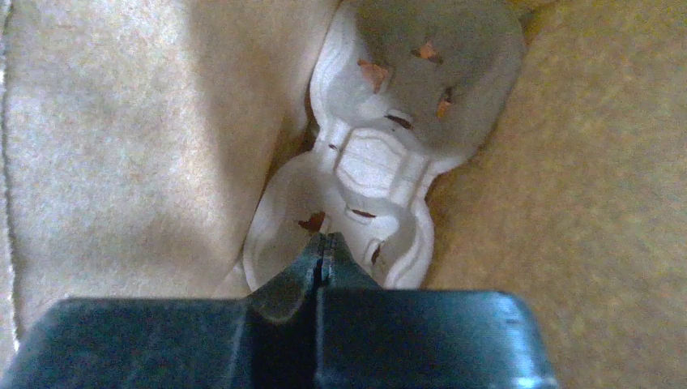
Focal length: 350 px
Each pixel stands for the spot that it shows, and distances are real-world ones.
How far is it from point (83, 339) over to point (344, 275)? Round it.
7 cm
I want to know how far point (49, 320) is from the camera. Round it.
3 cm
Okay, how far behind point (158, 337) does point (344, 275) sit? Round it.
6 cm
Which is the more faraway one, point (313, 278) or point (83, 339)?
point (313, 278)
Are the camera and point (18, 370) separated by more than 7 cm?
no
Does point (271, 347) sit beyond the 8 cm mark from the camera?
no
